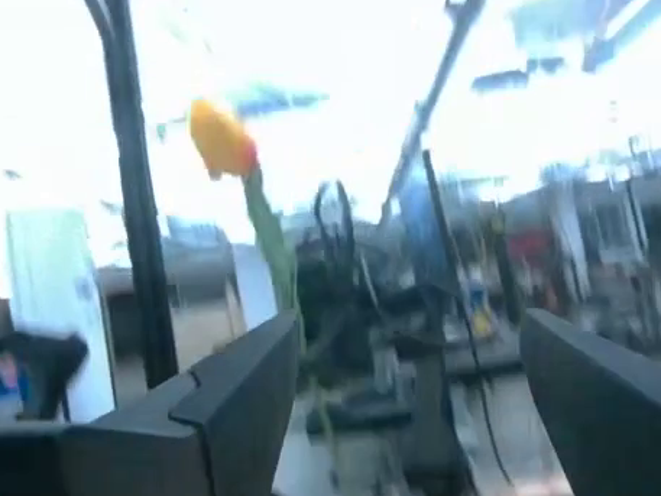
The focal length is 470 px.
### Identify the one closer to the camera: point (x=596, y=224) or point (x=29, y=64). Use a full sentence.
Of point (x=596, y=224) and point (x=29, y=64), the camera is closer to point (x=29, y=64).

### Depth reading at point (x=12, y=110)? Round it. Use a full sentence.
Point (x=12, y=110) has a depth from the camera of 3.5m.

### Is point (x=534, y=7) or is point (x=51, y=469) the farther one from the camera? Use a full sentence.
Checking point (x=534, y=7) against point (x=51, y=469), the farther from the camera turns out to be point (x=534, y=7).

### I want to know how far point (x=51, y=469) is from point (x=569, y=54). Round it. Use a full sentence.
The actual distance between point (x=51, y=469) and point (x=569, y=54) is close to 4.6m.

